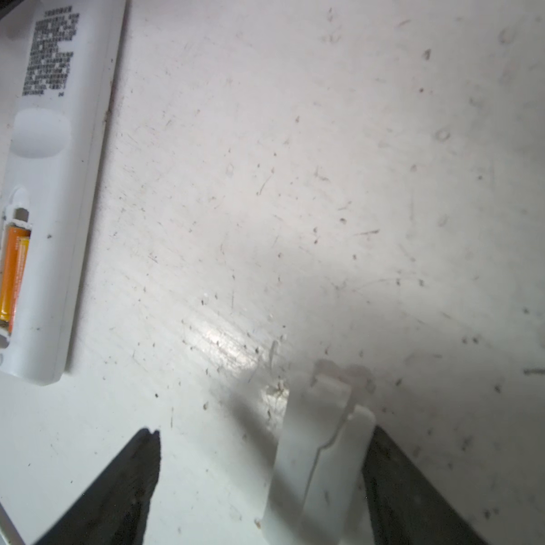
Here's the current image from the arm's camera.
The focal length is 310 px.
right of the claw: the flat white lid at pixel (311, 448)?
a) Yes
b) No
a
